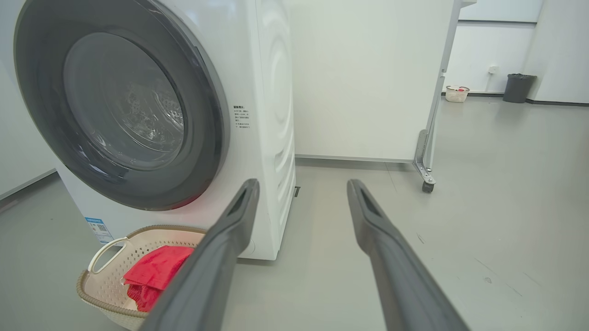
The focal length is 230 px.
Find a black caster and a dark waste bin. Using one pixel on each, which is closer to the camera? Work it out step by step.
Black caster: pixel (428, 186), depth ≈ 90.8 cm
Dark waste bin: pixel (517, 87), depth ≈ 241.2 cm
Comparison: 90.8 < 241.2
Closer: black caster
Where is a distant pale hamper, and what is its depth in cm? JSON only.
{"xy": [457, 94], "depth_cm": 250.6}
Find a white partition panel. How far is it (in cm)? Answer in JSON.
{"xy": [368, 78], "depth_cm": 90.1}
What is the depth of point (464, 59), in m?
2.701
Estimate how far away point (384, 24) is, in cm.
79.8
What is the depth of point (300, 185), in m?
1.026
